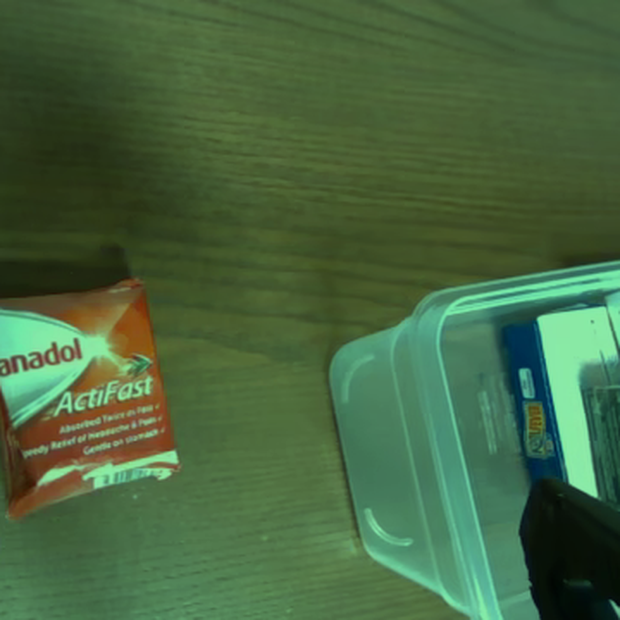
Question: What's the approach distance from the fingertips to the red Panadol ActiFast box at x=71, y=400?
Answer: 105 mm

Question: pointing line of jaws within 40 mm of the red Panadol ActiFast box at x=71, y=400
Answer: no

